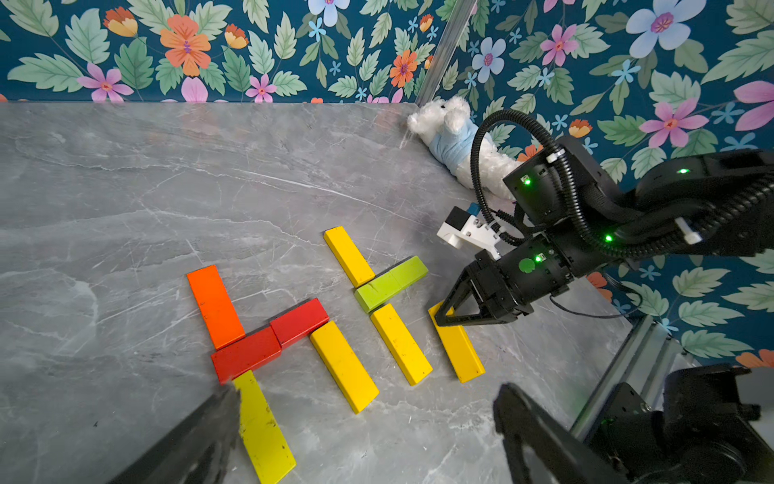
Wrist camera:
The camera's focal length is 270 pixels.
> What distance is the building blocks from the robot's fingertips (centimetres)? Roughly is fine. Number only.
21
